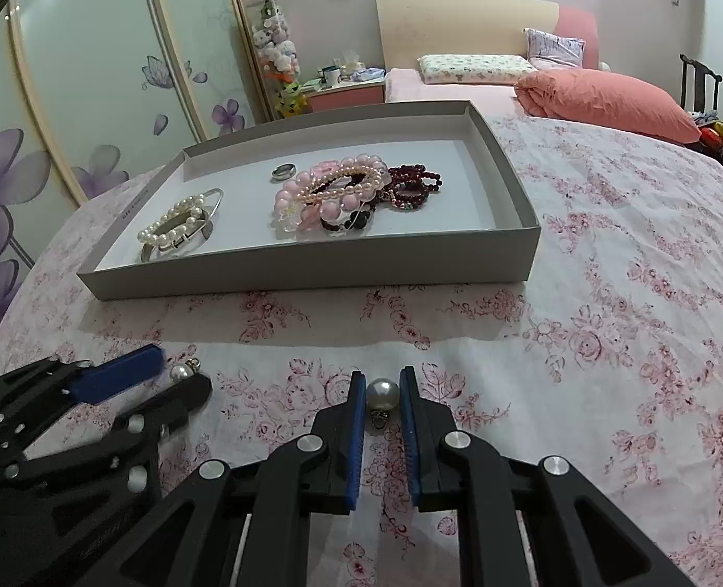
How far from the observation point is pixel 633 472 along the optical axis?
0.08 metres

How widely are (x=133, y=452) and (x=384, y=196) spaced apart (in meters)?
0.20

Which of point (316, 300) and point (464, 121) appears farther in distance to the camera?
point (464, 121)

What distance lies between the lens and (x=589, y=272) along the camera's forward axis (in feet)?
0.48

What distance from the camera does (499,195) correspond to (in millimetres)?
184

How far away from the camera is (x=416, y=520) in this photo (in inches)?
3.59

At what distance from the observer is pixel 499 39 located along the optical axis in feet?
4.64

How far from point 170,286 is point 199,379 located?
8.0 centimetres

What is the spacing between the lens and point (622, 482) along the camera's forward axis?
77mm

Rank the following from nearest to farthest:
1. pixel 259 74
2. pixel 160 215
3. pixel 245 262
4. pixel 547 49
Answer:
pixel 245 262 < pixel 160 215 < pixel 547 49 < pixel 259 74

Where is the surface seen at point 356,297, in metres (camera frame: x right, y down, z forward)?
(-0.002, 0.002, 0.163)

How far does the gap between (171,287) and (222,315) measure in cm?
4.6

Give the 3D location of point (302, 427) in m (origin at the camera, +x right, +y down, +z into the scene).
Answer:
(-0.025, 0.055, 0.123)

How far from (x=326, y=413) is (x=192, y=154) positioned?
0.36m

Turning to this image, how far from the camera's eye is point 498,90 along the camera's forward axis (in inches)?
49.32

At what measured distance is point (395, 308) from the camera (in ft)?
0.51

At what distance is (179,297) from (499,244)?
19.4 cm

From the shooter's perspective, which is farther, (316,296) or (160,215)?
(160,215)

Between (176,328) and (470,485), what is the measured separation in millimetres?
180

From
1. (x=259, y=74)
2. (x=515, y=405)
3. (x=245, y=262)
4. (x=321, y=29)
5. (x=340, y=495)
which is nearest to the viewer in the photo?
(x=340, y=495)

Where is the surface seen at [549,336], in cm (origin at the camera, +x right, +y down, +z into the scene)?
(8.5, 1.9, 12.8)

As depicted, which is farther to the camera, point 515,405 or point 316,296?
point 316,296

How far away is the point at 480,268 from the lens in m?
0.14
